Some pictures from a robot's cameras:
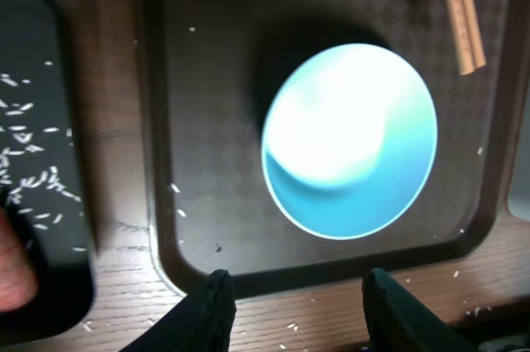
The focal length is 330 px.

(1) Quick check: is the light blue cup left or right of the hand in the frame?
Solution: right
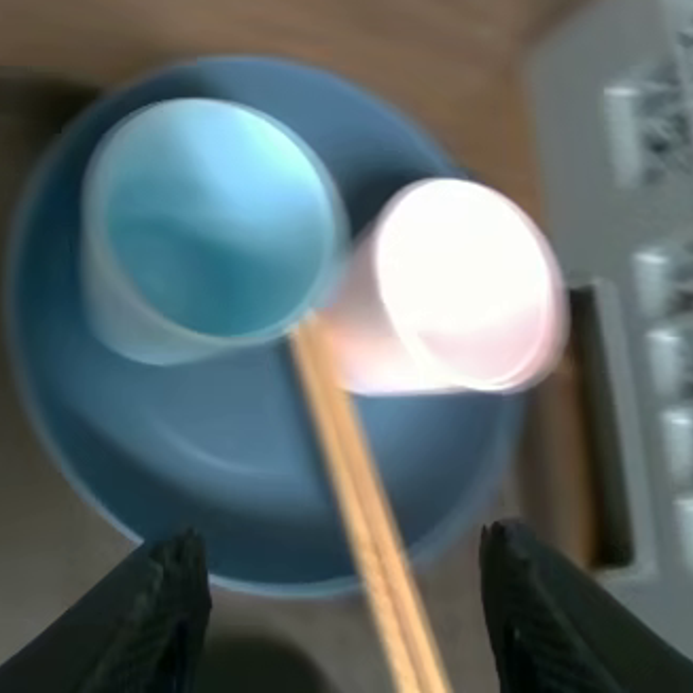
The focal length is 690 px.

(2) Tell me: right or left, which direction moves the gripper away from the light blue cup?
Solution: right
